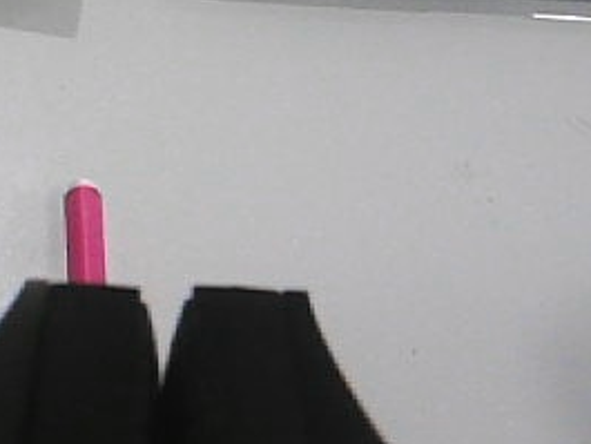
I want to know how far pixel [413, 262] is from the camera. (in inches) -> 18.9 in.
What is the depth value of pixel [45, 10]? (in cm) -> 50.6 cm.
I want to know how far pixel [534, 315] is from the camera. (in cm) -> 48.1 cm.
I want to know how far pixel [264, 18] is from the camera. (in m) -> 0.538 m.
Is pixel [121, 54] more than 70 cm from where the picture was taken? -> Nope.
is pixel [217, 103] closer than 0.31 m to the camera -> Nope.
